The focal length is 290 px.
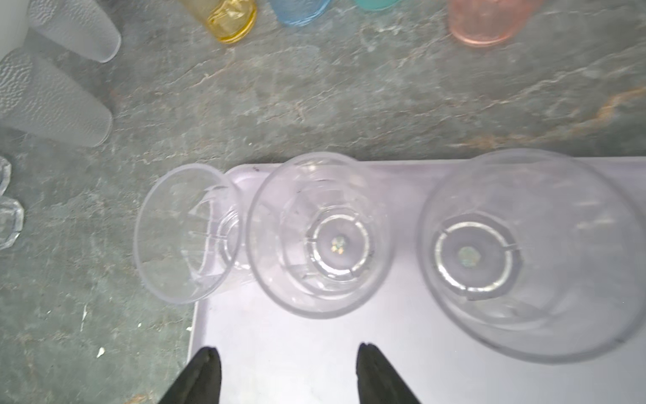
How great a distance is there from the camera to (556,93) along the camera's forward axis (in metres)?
0.23

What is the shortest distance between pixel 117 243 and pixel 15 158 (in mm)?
267

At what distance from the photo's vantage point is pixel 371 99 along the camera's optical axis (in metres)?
0.26

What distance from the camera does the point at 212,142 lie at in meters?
0.29

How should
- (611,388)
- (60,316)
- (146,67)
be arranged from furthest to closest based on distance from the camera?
(146,67) → (60,316) → (611,388)

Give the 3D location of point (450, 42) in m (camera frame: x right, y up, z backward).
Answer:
(0.106, 0.128, -0.256)

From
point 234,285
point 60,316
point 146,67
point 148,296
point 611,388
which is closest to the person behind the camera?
point 611,388

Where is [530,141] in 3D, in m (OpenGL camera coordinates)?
(0.148, 0.041, -0.228)

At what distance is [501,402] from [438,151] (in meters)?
0.16

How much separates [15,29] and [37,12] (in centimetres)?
28.3

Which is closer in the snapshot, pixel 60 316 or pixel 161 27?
pixel 60 316

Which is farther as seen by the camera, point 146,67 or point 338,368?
point 146,67

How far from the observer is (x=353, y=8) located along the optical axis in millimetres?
285

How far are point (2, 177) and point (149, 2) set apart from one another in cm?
33.0

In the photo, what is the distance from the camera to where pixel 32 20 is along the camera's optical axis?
0.30 meters

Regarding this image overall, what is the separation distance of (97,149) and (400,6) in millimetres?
384

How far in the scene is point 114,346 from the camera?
0.897 feet

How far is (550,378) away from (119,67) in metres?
0.52

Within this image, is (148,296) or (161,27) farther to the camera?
(161,27)

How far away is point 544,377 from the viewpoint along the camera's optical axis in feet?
0.65

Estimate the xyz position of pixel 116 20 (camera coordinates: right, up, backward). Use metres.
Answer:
(-0.301, 0.247, -0.375)

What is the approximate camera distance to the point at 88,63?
374mm

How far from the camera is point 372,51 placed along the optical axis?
0.890 ft
